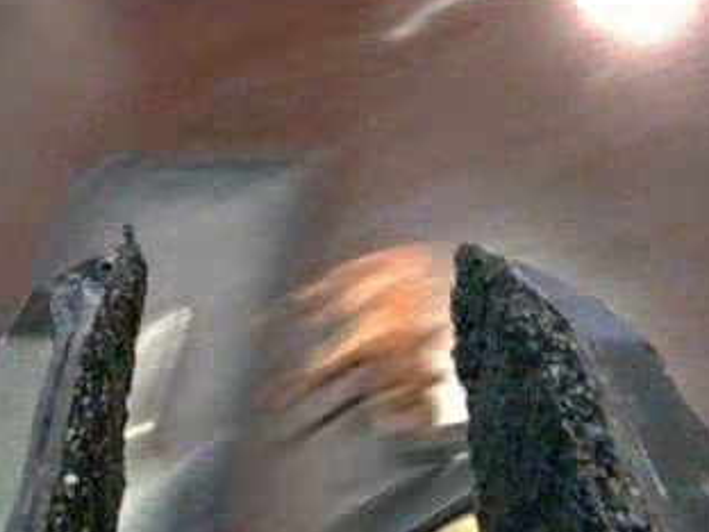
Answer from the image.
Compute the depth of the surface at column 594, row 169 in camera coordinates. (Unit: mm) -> 188
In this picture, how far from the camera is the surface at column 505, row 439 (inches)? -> 4.0
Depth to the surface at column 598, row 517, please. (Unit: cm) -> 7.9
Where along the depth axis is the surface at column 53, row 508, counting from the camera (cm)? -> 7.4
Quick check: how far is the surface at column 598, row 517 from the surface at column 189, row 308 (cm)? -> 12.6
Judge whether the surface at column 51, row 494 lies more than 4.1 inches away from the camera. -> Nope
